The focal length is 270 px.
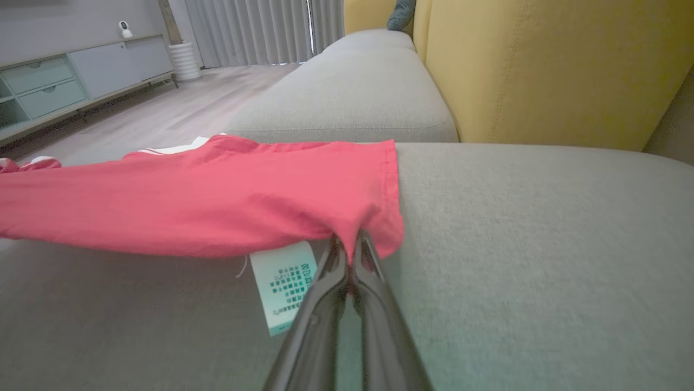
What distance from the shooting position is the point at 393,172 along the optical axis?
0.296 meters

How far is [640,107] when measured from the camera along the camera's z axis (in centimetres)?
41.5

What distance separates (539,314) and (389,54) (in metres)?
1.243

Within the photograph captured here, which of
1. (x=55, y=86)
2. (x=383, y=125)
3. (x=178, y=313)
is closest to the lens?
(x=178, y=313)

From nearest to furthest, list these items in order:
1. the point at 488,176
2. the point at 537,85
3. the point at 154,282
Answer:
the point at 154,282
the point at 488,176
the point at 537,85

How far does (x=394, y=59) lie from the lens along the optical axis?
1.036m

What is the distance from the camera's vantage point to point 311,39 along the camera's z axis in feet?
10.862

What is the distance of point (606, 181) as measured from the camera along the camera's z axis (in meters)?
0.281

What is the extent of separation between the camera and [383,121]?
1.872 feet

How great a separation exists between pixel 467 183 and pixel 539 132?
0.303 m

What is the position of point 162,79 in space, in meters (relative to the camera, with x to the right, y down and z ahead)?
(-1.834, -1.374, 2.596)

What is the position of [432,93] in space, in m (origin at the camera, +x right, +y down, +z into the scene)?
(0.227, -0.328, 0.707)

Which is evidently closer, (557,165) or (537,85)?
(557,165)

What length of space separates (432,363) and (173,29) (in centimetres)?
391.5

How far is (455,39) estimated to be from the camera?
69.0 cm

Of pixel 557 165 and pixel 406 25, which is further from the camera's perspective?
pixel 406 25

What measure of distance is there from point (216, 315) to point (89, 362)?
0.278 ft

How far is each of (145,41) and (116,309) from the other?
3.125 meters

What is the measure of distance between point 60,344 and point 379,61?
1128 mm

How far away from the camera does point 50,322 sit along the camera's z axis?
0.189 meters

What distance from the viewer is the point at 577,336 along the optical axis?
154mm

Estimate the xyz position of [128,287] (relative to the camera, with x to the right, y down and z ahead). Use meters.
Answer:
(-0.173, 0.055, 0.206)

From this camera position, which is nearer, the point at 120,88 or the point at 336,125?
the point at 336,125
